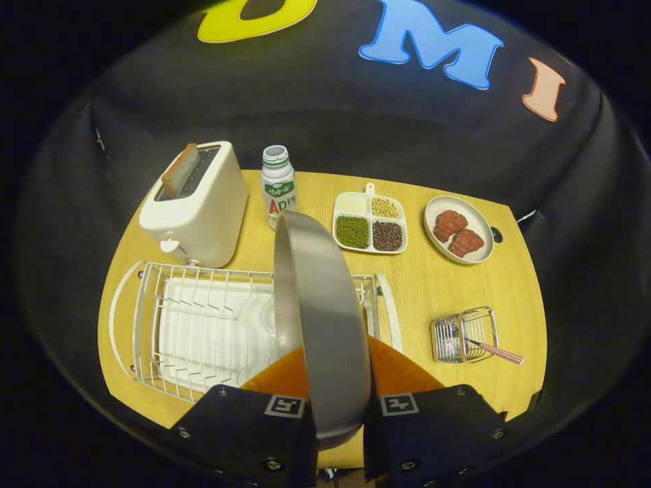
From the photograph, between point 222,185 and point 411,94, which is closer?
point 222,185

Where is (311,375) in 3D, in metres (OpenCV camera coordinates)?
(-0.006, 0.053, 0.065)

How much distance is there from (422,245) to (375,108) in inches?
15.21

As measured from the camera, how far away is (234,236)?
1.285 ft

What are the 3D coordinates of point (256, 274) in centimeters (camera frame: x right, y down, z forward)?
(-9.9, 4.9, 30.6)

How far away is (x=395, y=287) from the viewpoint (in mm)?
386

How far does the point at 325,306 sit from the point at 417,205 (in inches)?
20.16

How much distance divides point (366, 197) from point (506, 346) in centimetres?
50.9

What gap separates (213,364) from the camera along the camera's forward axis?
0.904ft

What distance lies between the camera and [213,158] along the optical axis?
0.321 metres

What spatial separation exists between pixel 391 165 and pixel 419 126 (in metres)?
0.166

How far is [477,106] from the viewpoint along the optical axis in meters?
0.356

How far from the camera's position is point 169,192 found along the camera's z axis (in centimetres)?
26.9

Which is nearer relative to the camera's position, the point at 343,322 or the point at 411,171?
the point at 343,322

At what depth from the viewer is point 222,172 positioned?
315mm

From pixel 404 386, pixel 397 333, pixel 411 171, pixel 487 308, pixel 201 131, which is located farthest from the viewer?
pixel 411 171

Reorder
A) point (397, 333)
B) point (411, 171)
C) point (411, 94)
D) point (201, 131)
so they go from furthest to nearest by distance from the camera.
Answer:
1. point (411, 171)
2. point (201, 131)
3. point (411, 94)
4. point (397, 333)

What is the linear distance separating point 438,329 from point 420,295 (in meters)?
0.086

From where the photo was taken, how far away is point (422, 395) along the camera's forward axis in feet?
0.195

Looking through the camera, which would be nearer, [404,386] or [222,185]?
[404,386]

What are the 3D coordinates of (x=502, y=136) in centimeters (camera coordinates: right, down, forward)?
(50.3, -37.7, 41.8)

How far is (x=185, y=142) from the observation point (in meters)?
0.469

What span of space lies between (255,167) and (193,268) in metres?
0.405
